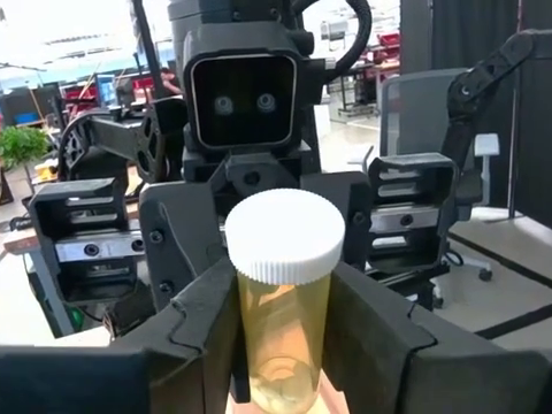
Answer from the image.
measured depth of the point at <38, 87>: 13.1ft.
deeper object, the point at <230, 312> vs the point at <535, 167>: The point at <535, 167>.
dist the point at <29, 319> to the point at <512, 220>: 11.2ft.
distance camera to the point at <512, 220>: 9.0ft.
viewer distance to the point at <169, 244>: 0.5ft.
the point at <29, 319> vs the point at <534, 296> farther: The point at <29, 319>.
